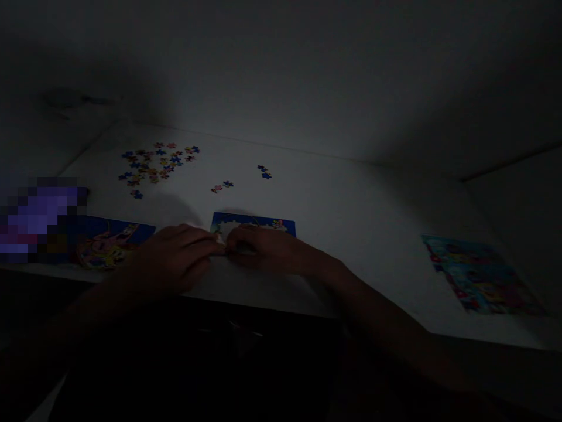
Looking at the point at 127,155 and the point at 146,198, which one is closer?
the point at 146,198

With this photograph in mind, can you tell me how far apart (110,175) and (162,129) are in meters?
0.19

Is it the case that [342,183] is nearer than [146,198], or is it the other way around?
[146,198]

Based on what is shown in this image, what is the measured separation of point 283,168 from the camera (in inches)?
16.75

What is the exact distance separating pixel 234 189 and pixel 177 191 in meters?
0.11

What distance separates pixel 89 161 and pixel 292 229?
0.43m

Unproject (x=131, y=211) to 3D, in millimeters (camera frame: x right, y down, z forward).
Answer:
(-245, 1, 250)

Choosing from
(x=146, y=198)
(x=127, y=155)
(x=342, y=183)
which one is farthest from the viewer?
(x=342, y=183)

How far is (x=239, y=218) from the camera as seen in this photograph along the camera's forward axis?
32.4cm

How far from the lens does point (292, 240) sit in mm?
272

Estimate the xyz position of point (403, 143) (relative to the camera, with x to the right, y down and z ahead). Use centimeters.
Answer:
(24.9, -19.2, 48.5)

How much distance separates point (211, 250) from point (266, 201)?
0.667ft

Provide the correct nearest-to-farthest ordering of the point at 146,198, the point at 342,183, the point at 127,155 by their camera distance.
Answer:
the point at 146,198, the point at 127,155, the point at 342,183

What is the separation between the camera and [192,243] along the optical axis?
7.11 inches

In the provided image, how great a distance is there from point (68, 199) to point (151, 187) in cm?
13.6

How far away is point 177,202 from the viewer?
29.4 centimetres

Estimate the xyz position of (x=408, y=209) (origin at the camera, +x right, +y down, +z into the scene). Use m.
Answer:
(0.260, -0.004, 0.491)

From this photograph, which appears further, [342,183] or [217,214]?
[342,183]

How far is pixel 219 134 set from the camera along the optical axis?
396 mm

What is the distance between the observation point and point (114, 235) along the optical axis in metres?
0.22

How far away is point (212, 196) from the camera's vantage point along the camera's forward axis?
328mm

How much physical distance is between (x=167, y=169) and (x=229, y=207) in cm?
16.8

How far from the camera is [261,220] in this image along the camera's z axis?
34.0cm
